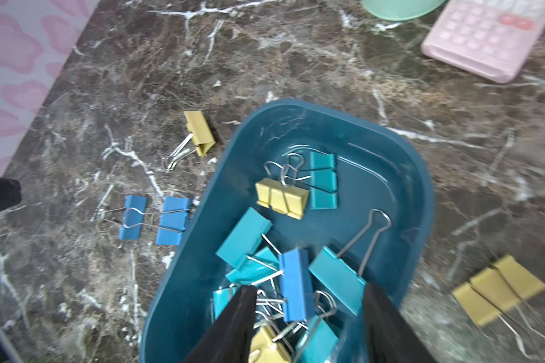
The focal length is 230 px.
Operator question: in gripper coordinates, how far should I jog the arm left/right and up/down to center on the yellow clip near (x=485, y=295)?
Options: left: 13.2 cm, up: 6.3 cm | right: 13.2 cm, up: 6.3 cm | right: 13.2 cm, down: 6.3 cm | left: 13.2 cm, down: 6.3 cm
right: 13.2 cm, down: 6.3 cm
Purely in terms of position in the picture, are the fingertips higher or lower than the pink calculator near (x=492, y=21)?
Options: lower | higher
lower
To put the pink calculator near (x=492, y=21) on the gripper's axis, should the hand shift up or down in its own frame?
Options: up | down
up
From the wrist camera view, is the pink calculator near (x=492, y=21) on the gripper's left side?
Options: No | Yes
No
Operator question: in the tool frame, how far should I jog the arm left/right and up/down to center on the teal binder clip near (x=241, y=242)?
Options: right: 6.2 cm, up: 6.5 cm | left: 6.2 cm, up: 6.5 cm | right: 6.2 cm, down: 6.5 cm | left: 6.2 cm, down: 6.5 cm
left: 6.2 cm, down: 6.5 cm
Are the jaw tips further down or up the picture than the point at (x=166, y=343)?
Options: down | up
up
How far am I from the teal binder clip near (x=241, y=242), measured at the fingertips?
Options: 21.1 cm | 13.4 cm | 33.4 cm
13.4 cm
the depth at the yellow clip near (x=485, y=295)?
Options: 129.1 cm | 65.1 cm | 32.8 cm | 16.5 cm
16.5 cm
